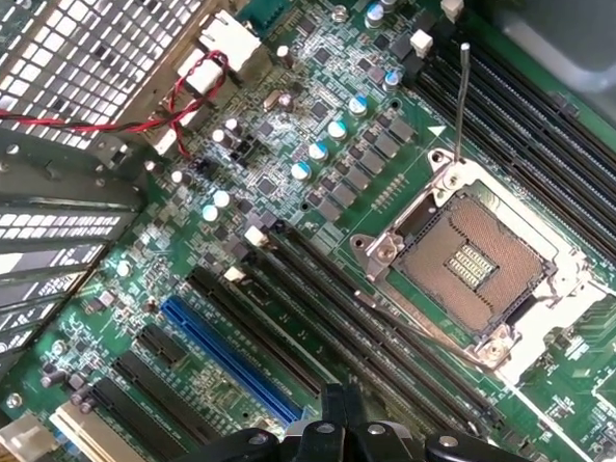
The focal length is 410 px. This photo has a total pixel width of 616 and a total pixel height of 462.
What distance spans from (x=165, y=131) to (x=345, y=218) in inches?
3.82

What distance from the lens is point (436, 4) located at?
0.199 metres

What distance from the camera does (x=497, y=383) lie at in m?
0.199

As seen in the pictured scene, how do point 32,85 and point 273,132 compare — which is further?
point 273,132

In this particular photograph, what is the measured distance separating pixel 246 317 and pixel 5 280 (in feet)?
0.336

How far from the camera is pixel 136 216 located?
0.218m

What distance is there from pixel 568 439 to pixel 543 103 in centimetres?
16.2

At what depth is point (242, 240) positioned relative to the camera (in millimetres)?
209

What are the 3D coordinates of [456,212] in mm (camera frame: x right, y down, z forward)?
(72, -9, 198)

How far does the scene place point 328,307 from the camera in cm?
20.7

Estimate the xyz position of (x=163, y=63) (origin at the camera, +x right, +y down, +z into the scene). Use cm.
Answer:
(-6.2, -7.2, 17.7)

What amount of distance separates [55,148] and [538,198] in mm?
215

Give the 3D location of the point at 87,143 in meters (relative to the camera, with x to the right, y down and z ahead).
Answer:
(-0.095, -0.038, 0.177)

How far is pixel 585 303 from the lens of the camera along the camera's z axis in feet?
0.595

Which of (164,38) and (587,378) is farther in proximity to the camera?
(587,378)

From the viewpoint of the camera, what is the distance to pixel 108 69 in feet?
0.511

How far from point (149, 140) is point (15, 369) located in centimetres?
15.2

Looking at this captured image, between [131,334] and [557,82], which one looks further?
[131,334]

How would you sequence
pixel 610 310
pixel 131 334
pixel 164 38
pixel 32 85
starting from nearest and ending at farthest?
1. pixel 32 85
2. pixel 164 38
3. pixel 610 310
4. pixel 131 334

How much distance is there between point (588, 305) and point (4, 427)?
290 mm

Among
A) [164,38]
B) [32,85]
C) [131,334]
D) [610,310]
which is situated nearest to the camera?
[32,85]

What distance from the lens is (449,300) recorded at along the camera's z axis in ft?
0.654

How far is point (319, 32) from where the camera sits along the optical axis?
205 millimetres
